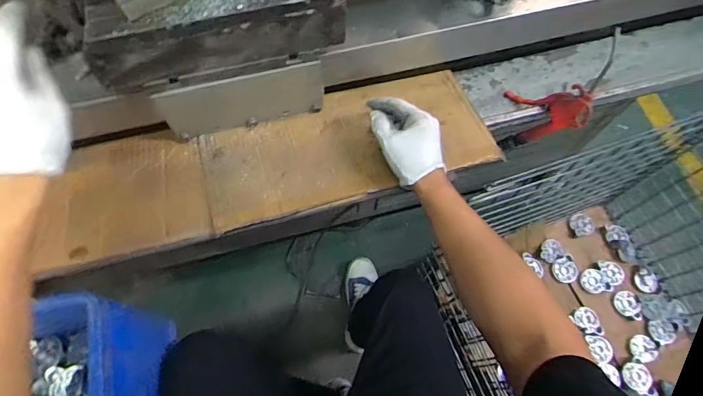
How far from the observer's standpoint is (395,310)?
79.3cm

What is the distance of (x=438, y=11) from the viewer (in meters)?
0.607

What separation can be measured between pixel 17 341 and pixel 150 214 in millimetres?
263

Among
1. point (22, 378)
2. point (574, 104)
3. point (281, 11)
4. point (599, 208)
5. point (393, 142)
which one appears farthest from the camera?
point (599, 208)

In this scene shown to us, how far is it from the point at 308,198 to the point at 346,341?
0.765 metres

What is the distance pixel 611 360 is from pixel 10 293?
4.266 feet

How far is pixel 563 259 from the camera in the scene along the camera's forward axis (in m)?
1.249

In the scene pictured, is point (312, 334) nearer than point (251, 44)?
No

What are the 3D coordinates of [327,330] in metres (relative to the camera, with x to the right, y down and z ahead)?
(-0.071, 0.393, 1.277)

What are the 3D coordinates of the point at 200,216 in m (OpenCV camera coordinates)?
(-0.193, 0.024, 0.549)

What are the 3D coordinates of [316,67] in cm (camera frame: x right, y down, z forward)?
(-4.9, -18.1, 59.6)

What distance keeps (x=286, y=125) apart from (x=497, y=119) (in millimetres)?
330

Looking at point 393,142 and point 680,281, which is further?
point 680,281

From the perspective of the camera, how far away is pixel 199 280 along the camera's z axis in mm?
1229

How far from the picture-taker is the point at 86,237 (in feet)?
1.749

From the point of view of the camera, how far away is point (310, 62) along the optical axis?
1.809 feet

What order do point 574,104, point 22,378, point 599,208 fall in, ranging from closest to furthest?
point 22,378
point 574,104
point 599,208

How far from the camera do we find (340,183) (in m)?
0.569

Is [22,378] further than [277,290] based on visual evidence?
No

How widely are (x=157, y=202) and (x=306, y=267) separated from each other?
77.6 cm

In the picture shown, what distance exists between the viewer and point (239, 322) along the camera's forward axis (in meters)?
1.257

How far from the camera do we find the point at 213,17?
0.442 metres

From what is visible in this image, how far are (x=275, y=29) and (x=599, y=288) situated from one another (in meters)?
1.166
